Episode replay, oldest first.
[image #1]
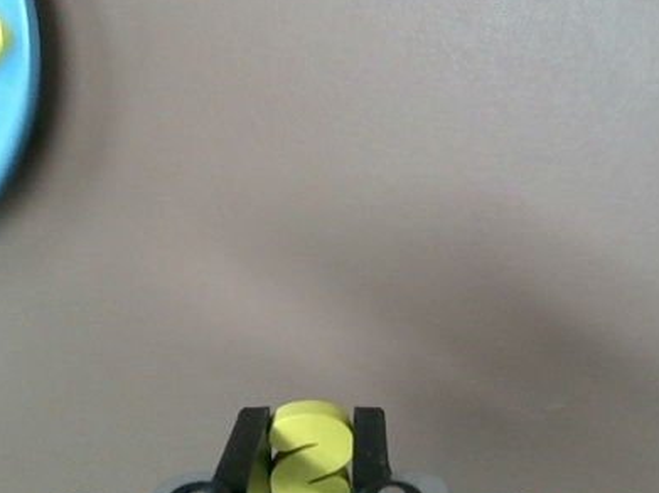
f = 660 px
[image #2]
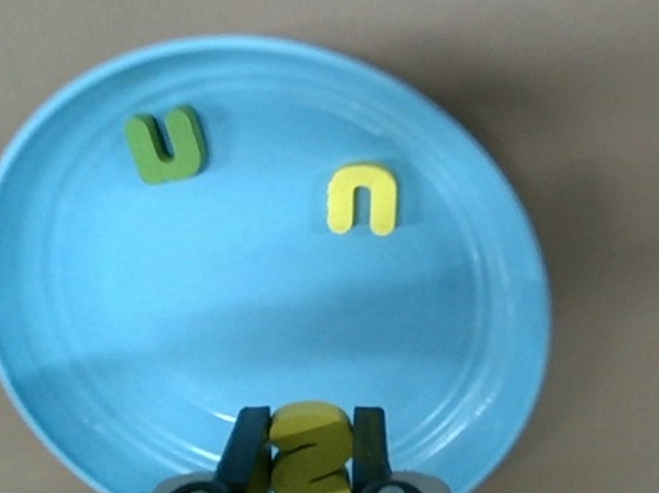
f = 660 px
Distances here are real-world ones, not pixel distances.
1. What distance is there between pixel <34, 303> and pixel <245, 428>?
13.0 centimetres
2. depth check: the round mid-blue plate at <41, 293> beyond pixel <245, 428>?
yep
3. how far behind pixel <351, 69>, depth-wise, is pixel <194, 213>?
4.5 centimetres
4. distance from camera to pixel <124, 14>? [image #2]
21.3 centimetres
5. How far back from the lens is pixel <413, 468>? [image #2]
25.2 centimetres
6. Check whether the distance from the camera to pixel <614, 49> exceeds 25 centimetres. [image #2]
nope
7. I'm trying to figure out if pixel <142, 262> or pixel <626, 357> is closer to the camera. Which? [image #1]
pixel <626, 357>
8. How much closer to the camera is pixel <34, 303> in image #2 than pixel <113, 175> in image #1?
6.4 centimetres
